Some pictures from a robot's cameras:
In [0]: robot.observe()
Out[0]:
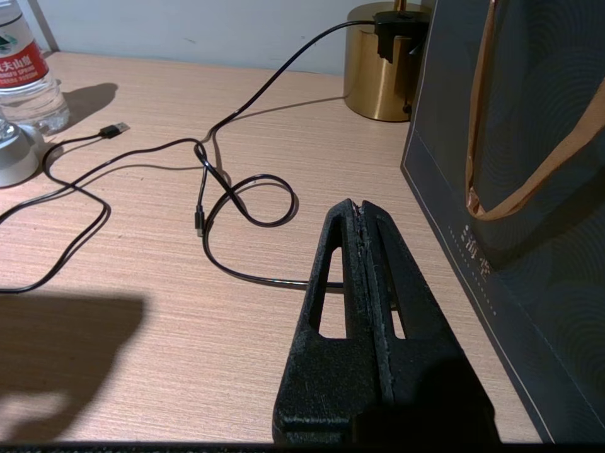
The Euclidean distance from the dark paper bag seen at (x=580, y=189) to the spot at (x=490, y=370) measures 155 mm.
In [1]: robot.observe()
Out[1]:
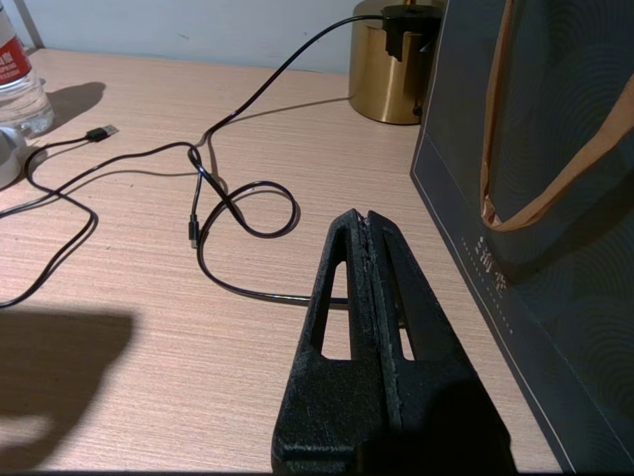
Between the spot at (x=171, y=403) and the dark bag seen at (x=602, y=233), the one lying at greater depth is the spot at (x=171, y=403).
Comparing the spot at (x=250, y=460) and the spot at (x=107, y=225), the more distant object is the spot at (x=107, y=225).
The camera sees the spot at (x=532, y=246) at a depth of 255 mm.
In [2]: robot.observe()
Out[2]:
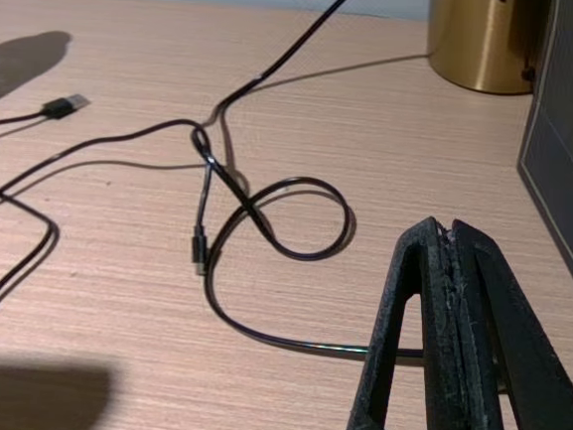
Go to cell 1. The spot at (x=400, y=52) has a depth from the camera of 448 mm.
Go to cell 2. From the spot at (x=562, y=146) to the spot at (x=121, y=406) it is 277 mm.
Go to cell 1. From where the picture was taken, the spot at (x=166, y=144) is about 473 mm away.
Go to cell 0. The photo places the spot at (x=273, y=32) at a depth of 573 mm.
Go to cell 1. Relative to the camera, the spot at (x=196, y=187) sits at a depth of 421 mm.
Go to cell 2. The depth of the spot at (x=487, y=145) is 451 mm.
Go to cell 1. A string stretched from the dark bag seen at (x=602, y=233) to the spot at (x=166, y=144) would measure 419 mm.
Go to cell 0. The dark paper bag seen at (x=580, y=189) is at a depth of 191 mm.
